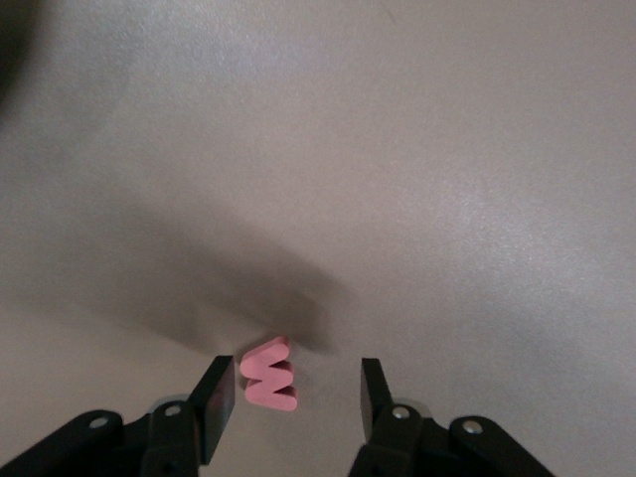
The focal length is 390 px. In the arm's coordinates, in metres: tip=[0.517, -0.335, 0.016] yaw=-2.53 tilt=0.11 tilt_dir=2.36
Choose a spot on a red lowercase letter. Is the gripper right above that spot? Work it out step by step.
Red lowercase letter: at (270, 377)
Spot straight below the gripper: (298, 361)
Offset right in the image ≈ -0.013 m
Offset up in the image ≈ -0.003 m
Image right, in the arm's axes = (cos(yaw), sin(yaw)) = (cos(-2.53), sin(-2.53)) = (-0.819, -0.574)
Image up, in the arm's axes = (-sin(yaw), cos(yaw)) = (0.574, -0.819)
Move = offset right · image right + offset up · image up = -0.013 · (-0.819, -0.574) + (-0.003) · (0.574, -0.819) = (0.009, 0.010) m
Goal = tip + move = (0.517, -0.335) + (0.009, 0.010) = (0.526, -0.325) m
Length of the move = √(0.009² + 0.010²) = 0.013 m
Lined up (within 0.02 m)? 0.013 < 0.02, so yes
